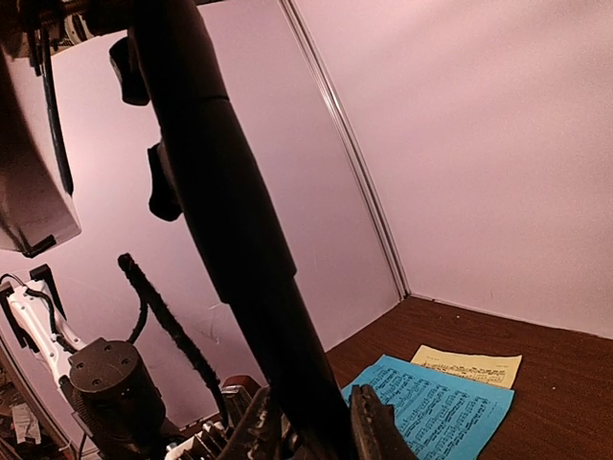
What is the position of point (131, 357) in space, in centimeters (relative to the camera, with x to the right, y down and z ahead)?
(-12.5, 9.1, 19.1)

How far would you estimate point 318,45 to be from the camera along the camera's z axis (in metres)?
0.798

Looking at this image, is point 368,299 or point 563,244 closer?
point 563,244

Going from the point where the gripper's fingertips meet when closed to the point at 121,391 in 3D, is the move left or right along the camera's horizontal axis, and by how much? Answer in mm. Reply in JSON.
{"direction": "left", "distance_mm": 125}

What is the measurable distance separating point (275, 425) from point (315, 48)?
2.985 feet

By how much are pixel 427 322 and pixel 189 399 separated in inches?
23.40

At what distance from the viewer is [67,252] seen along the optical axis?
22.52 inches

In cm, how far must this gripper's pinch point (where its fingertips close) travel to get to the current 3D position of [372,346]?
65.0

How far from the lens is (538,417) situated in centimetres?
31.5

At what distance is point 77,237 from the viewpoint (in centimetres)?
58.2

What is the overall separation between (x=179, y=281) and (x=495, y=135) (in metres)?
0.691

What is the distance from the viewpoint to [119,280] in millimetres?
621

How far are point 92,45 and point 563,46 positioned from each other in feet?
3.074

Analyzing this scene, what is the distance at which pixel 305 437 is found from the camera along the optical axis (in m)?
0.079

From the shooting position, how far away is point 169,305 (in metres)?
0.664

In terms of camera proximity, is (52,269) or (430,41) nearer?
(430,41)

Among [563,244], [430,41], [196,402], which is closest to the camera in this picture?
[563,244]

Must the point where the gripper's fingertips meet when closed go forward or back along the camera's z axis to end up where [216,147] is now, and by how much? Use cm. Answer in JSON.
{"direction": "back", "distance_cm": 2.5}

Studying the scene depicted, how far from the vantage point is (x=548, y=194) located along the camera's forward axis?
419 mm

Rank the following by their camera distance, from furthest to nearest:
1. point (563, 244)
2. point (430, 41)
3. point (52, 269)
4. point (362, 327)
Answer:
point (362, 327) > point (52, 269) > point (430, 41) > point (563, 244)

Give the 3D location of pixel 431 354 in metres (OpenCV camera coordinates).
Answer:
(0.234, 0.245, 0.570)

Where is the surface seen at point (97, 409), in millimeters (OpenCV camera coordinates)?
(-144, 122, 162)

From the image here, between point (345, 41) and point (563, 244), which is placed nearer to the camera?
point (563, 244)

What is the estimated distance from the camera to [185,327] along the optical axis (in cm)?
67.7

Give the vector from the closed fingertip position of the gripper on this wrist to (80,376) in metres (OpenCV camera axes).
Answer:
(-0.161, 0.048, 0.078)

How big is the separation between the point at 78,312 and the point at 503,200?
2.934 ft

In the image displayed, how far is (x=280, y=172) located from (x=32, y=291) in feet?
1.923
